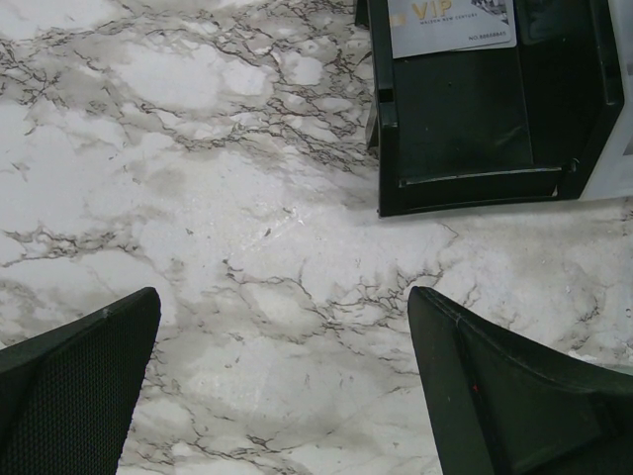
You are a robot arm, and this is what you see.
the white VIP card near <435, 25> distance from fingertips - 9.5 inches
